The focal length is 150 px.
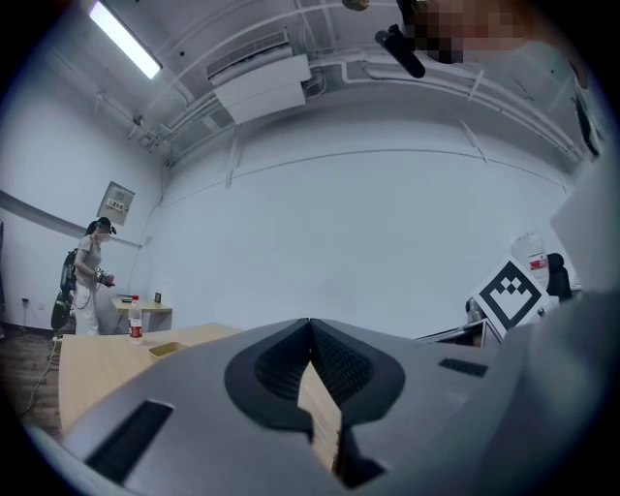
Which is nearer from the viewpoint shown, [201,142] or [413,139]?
[413,139]

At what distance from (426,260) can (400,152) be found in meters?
0.917

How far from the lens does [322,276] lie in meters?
0.920

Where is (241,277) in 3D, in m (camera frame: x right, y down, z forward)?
(-0.521, 0.234, 1.063)

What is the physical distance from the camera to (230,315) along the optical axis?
1.011m

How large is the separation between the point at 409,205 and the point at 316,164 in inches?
32.00

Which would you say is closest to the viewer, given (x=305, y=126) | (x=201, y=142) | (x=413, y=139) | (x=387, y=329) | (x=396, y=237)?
(x=387, y=329)

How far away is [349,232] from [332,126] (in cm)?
124.1

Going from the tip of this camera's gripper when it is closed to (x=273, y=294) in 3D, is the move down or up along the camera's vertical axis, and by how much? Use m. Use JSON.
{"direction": "down", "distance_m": 0.269}

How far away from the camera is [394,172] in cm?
97.1

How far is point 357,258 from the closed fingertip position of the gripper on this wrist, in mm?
841

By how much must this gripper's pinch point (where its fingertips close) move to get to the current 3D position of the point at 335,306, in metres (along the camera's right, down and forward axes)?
(0.155, 0.311, 0.743)

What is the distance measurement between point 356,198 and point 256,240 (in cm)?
82.4

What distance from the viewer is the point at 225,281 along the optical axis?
3.590 ft

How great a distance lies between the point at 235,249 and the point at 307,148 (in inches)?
45.49

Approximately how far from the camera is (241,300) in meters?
1.015

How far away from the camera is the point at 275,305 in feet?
3.096

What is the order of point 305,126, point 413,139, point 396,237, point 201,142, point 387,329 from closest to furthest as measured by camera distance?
point 387,329, point 396,237, point 413,139, point 305,126, point 201,142

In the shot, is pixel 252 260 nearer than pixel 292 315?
No

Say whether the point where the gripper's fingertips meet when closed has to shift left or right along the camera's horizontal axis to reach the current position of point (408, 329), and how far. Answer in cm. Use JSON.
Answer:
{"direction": "right", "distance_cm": 58.8}

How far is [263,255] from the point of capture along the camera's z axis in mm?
1060

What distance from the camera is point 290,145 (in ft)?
4.421

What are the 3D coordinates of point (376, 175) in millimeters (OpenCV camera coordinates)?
(516, -550, 1001)

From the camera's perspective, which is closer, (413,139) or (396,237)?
(396,237)

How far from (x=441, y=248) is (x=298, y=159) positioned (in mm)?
1334

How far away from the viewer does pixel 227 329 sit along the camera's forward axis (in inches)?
35.03

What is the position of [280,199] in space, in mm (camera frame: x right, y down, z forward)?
(-233, -395, 1150)
